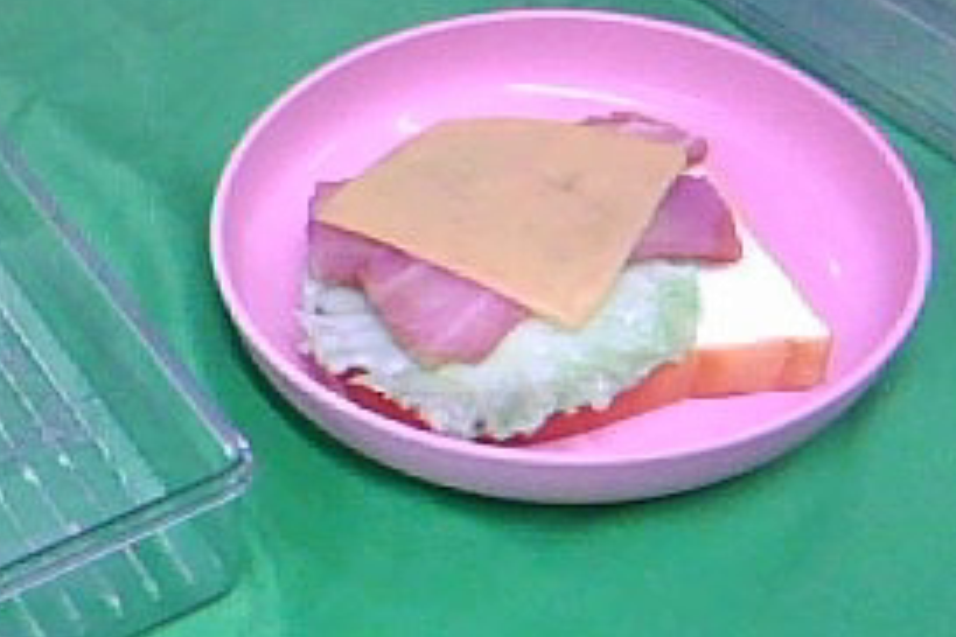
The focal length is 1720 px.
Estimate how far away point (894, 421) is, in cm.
49.5
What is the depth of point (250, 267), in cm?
52.1
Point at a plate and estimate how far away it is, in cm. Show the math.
Position in the image: (817, 180)
Edge pixels: (211, 255), (929, 255)
Apparent size = 929 - 211 = 718 px
True size ≈ 20.7 cm
Distance from the camera = focal length * true size / apparent size = 1720 * 20.7 / 718 = 49.6 cm
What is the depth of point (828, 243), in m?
0.528
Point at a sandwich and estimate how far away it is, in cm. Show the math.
Position in the image: (523, 278)
Edge pixels: (301, 289), (784, 269)
Apparent size = sqrt((784 - 301)^2 + (289 - 269)^2) = 483 px
True size ≈ 14.2 cm
Distance from the camera = focal length * true size / apparent size = 1720 * 14.2 / 483 = 50.6 cm
